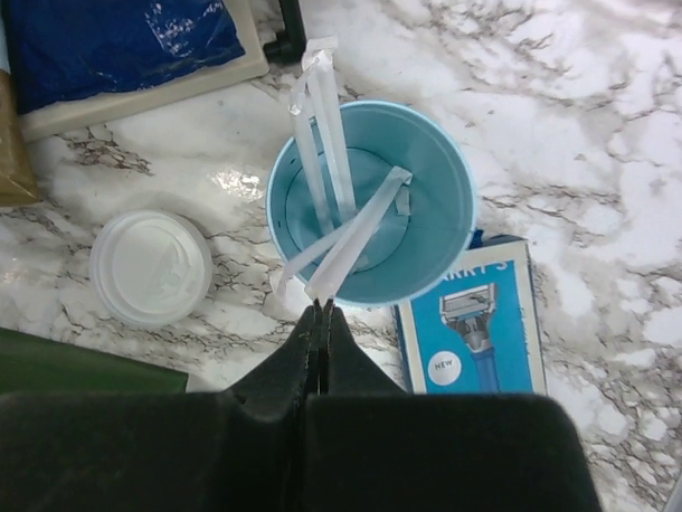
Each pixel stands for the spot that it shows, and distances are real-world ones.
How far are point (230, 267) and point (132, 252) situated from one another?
77 mm

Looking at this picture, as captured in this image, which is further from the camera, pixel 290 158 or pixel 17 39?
pixel 17 39

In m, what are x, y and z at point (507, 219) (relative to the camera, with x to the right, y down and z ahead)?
(0.146, -0.032, 0.384)

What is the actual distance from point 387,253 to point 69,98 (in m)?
0.27

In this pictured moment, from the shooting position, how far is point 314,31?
361 millimetres

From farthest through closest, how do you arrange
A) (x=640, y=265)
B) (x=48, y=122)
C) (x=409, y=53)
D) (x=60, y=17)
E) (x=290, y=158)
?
(x=640, y=265) > (x=409, y=53) > (x=48, y=122) > (x=60, y=17) > (x=290, y=158)

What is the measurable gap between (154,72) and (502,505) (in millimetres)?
326

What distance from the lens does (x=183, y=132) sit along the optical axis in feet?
1.18

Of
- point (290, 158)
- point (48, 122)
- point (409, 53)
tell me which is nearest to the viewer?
point (290, 158)

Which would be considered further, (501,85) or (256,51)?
(501,85)

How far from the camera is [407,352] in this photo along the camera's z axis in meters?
0.35

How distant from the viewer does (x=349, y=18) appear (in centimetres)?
36.2

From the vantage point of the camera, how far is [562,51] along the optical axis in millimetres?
376

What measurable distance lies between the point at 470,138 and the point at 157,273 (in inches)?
11.15

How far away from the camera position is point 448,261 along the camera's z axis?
0.23m

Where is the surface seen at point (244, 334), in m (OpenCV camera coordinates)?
(-0.083, 0.068, 0.377)

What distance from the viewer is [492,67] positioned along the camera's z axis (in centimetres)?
37.3

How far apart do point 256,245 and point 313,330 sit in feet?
0.86

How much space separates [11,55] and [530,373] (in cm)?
46.0

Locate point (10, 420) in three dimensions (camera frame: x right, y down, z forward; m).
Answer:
(-0.025, 0.012, 0.033)

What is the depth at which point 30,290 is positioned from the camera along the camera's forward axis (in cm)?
36.2

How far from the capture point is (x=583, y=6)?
1.227ft
